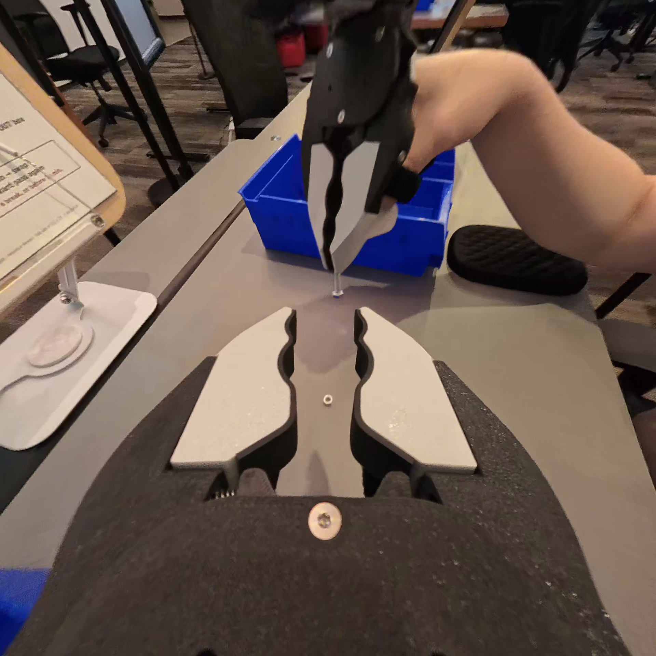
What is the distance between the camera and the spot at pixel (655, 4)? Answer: 276.9 centimeters
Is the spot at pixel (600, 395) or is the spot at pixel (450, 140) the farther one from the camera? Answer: The spot at pixel (600, 395)
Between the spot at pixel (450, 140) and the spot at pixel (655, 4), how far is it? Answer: 515.7 centimeters
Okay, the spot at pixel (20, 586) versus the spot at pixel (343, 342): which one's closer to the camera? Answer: The spot at pixel (20, 586)
